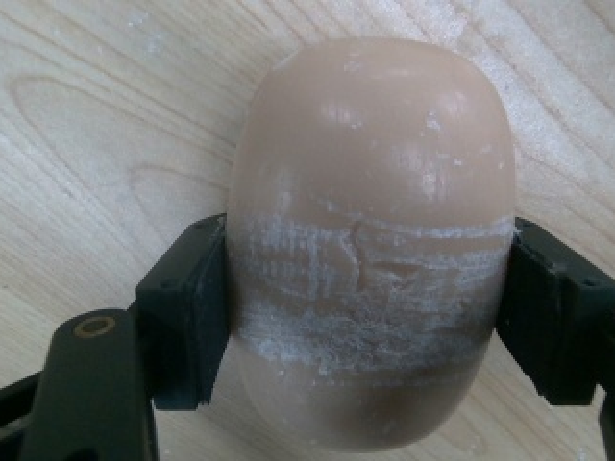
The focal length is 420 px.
The image puts the tan soap bar at <371, 252> at a depth of 7 centimetres.
Of point <466, 125> and point <187, 433>, the one farther from the camera is point <187, 433>.
Along the camera's viewing axis, point <183, 304> is 7 centimetres out.
